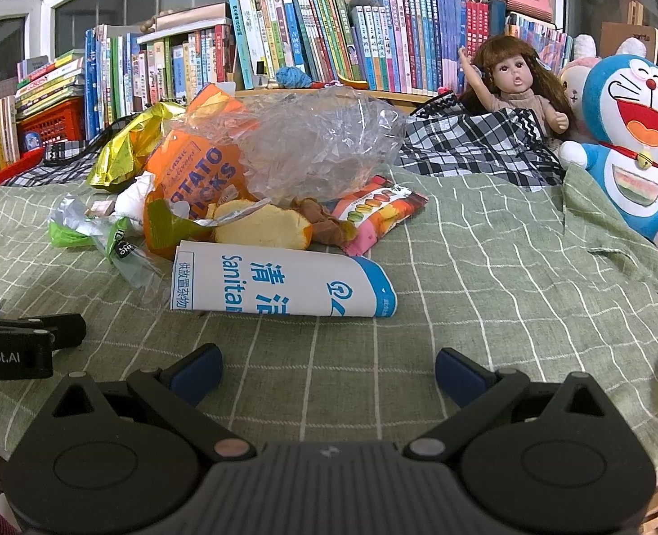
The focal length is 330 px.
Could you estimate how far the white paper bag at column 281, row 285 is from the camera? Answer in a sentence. That's 6.3 in.
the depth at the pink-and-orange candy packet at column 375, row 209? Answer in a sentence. The depth is 9.9 in.
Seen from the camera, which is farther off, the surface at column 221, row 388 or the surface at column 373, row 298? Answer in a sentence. The more distant is the surface at column 373, row 298.
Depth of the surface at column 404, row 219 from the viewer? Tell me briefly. 11.0 in from the camera.
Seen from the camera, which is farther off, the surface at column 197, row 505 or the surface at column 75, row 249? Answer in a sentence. The more distant is the surface at column 75, row 249.
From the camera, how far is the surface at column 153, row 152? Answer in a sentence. I'd estimate 10.9 in.
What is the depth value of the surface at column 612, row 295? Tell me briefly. Estimated at 7.5 in.
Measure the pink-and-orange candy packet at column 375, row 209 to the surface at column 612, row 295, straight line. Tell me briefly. Close to 8.0 in.
